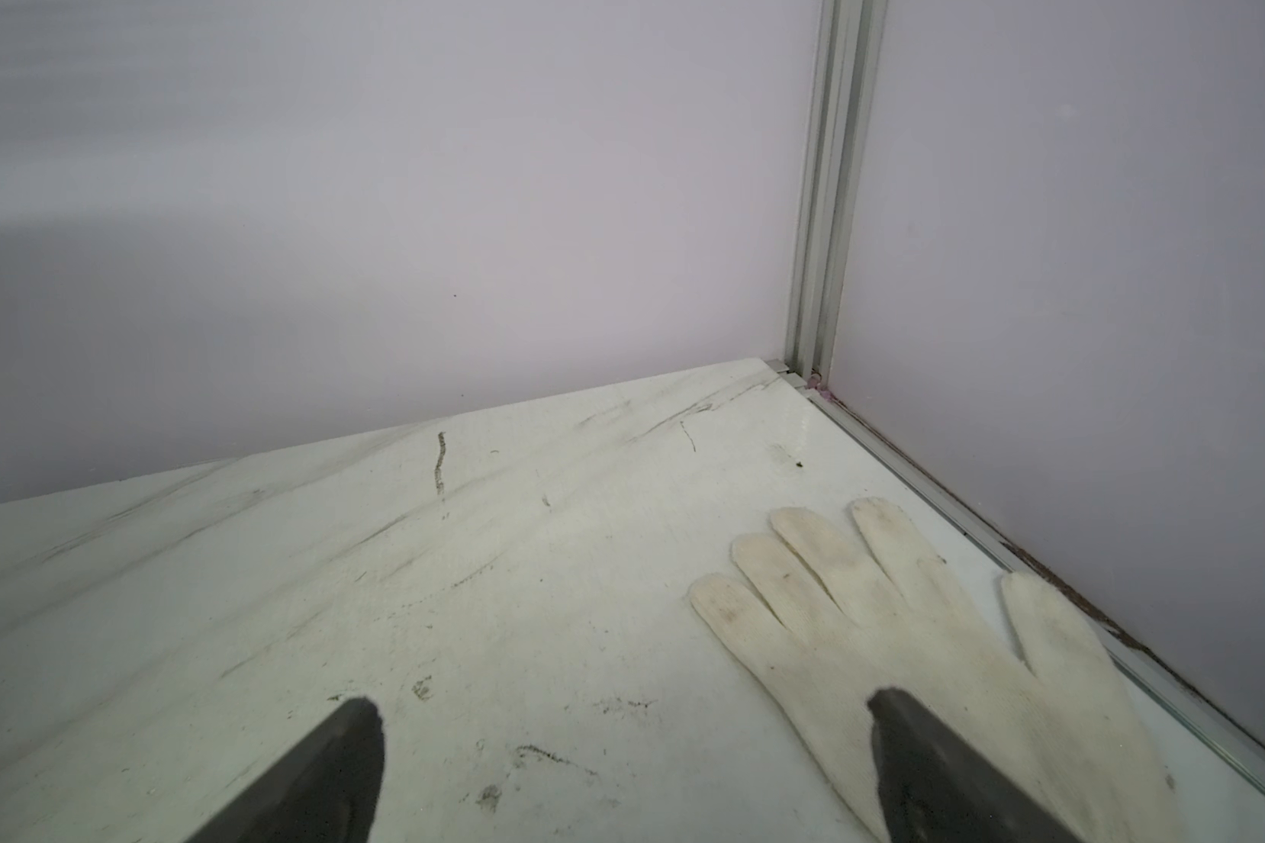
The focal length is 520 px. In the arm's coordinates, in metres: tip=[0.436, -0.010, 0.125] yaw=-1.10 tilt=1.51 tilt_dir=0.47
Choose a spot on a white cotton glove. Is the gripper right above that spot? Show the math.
White cotton glove: pixel (886, 616)
Spot straight below the gripper: below the picture
Error right in the picture ≈ 0.117 m
Error up in the picture ≈ 0.103 m
Picture right, in the arm's axes = (cos(yaw), sin(yaw)) = (cos(-1.10), sin(-1.10)) = (0.454, -0.891)
Picture up, in the arm's axes = (-sin(yaw), cos(yaw)) = (0.891, 0.454)
Move = error right × picture right + error up × picture up = 0.117 × (0.454, -0.891) + 0.103 × (0.891, 0.454) = (0.145, -0.057) m
New position = tip + move = (0.436, -0.010) + (0.145, -0.057) = (0.581, -0.067) m
Distance to move = √(0.145² + (-0.057)²) = 0.156 m
Lined up (within 0.02 m)? 0.156 ≥ 0.02, so no
